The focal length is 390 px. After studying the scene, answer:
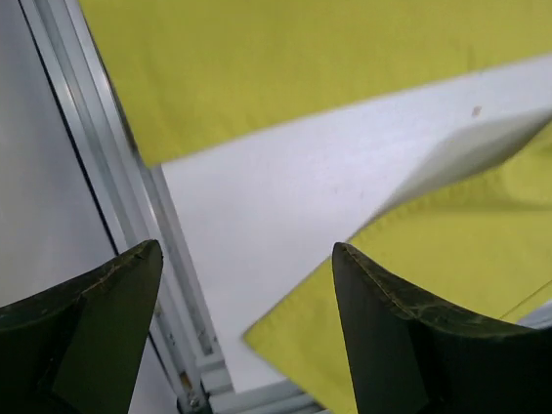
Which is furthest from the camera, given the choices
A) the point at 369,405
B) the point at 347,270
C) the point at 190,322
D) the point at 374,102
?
the point at 190,322

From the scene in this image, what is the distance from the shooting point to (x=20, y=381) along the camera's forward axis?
6.2cm

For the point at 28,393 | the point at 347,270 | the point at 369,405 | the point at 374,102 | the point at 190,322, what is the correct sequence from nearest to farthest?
the point at 28,393, the point at 369,405, the point at 347,270, the point at 374,102, the point at 190,322

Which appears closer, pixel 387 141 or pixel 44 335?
pixel 44 335

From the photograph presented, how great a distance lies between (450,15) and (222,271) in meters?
0.262

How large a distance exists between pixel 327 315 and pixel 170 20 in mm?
267

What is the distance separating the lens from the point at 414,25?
28.2 centimetres

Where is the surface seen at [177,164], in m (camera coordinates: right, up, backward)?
(-0.074, 0.032, -0.286)

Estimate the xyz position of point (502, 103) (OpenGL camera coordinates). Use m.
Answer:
(0.180, 0.082, -0.311)

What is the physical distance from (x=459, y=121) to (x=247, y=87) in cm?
17.1

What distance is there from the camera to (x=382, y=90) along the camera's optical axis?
29.3 cm

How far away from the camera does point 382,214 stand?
0.324 metres

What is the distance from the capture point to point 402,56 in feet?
0.942

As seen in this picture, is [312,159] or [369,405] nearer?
[369,405]

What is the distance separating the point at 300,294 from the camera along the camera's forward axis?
33.4 centimetres

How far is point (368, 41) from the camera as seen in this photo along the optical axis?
28.1 cm

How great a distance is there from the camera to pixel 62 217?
252 millimetres

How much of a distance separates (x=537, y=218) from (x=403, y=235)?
12.6 cm

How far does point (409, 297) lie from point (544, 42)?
310mm

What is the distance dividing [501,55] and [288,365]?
31.3cm

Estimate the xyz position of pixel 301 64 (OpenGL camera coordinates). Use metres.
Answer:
(0.018, 0.103, -0.278)

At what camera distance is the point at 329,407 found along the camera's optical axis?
37.9 centimetres

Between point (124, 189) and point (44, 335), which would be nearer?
point (44, 335)
